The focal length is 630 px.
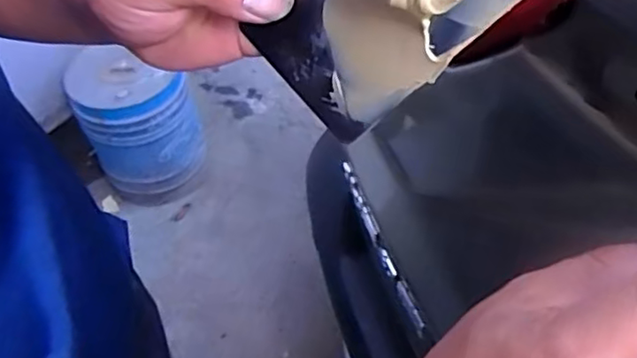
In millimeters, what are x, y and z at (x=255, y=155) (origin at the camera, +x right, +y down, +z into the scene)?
(-174, -65, 1740)

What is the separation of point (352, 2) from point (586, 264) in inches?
4.91

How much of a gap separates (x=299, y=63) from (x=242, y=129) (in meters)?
1.52

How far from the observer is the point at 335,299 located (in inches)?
27.86

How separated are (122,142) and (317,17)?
48.38 inches

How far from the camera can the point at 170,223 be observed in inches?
60.97

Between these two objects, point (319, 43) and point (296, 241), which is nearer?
point (319, 43)

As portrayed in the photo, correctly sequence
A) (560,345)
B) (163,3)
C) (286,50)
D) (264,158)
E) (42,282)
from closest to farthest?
(560,345) < (163,3) < (286,50) < (42,282) < (264,158)

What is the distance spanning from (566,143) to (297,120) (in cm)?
145.7

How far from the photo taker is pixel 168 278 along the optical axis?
147.1 cm

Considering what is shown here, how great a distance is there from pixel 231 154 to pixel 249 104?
0.15m

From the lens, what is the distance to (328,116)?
276 millimetres

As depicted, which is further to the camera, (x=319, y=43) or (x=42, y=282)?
(x=42, y=282)

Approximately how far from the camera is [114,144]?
4.608 ft

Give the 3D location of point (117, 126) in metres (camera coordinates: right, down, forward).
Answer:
(-0.435, -0.114, 1.365)

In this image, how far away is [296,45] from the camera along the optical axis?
26.4cm

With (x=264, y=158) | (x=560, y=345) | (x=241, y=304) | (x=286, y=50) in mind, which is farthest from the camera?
(x=264, y=158)

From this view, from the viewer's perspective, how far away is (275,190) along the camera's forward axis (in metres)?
1.67

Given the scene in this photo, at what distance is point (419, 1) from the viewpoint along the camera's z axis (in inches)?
7.91

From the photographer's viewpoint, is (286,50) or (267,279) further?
(267,279)

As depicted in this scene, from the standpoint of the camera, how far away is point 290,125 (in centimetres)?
173.4

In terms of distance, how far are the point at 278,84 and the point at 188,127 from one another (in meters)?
0.38

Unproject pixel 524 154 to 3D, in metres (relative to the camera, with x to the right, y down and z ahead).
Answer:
(0.109, -0.013, 0.336)
